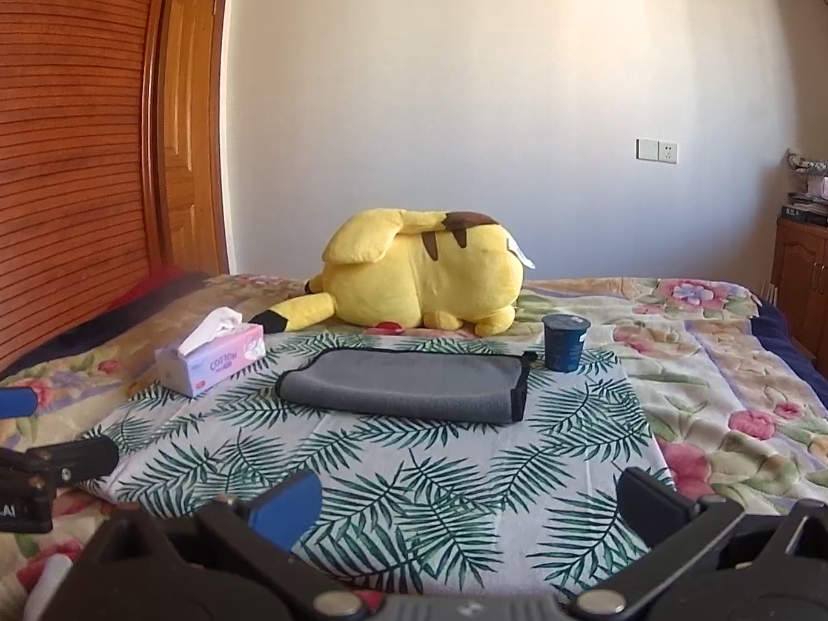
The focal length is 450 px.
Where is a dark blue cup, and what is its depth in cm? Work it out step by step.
Location: (565, 331)
Edge pixels: (566, 314), (566, 372)
Size in pixels = 372 - 314 = 58 px
Real size ≈ 7.7 cm
Depth = focal length · real size / size in pixels = 450 · 7.7 / 58 = 59.7 cm
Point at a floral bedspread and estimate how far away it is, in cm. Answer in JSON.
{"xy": [740, 429], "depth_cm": 47.4}
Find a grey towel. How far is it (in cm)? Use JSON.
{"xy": [430, 386], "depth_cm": 50.9}
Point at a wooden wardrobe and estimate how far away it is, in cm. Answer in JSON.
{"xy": [137, 169], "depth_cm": 75.5}
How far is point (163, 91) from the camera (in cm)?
72.9
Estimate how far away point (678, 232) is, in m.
1.56
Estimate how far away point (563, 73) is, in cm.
138.8
